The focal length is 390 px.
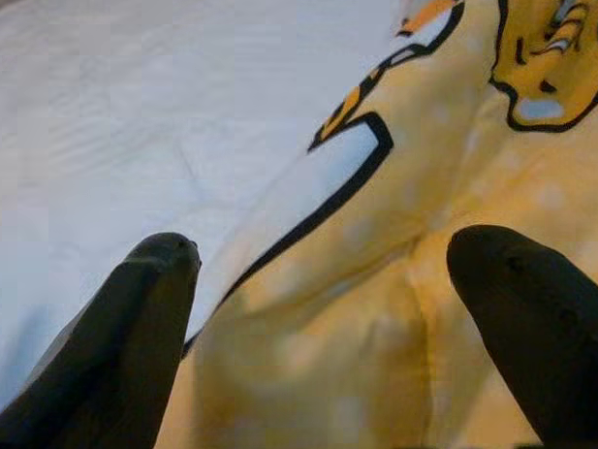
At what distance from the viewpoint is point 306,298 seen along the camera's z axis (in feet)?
0.391

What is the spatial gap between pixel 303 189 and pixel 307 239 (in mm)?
20

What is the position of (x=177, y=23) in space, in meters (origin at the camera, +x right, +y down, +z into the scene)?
(-0.176, -0.291, 0.567)

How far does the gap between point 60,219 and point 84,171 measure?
0.060 metres

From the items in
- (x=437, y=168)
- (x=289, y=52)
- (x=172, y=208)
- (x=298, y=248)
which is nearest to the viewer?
(x=298, y=248)

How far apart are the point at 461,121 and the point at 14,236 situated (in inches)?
12.77

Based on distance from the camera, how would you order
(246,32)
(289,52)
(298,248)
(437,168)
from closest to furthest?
(298,248) < (437,168) < (289,52) < (246,32)

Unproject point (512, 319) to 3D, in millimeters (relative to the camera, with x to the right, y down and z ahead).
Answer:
(43, 19, 80)

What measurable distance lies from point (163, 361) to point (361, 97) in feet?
0.394

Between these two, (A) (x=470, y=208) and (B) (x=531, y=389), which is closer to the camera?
(B) (x=531, y=389)

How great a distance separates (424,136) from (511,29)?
0.312 ft

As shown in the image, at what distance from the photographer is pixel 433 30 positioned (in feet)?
0.577

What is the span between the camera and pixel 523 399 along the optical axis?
3.12 inches

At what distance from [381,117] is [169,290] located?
0.101 m

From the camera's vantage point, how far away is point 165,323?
0.256 feet

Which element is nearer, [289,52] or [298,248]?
[298,248]

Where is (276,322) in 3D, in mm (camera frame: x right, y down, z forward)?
(-6, 28, 113)

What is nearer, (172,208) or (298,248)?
(298,248)

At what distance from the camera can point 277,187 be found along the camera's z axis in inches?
5.55

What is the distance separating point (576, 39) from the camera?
0.209m

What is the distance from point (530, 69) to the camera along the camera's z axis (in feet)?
0.642

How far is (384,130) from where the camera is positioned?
143mm

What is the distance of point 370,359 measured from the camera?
119mm
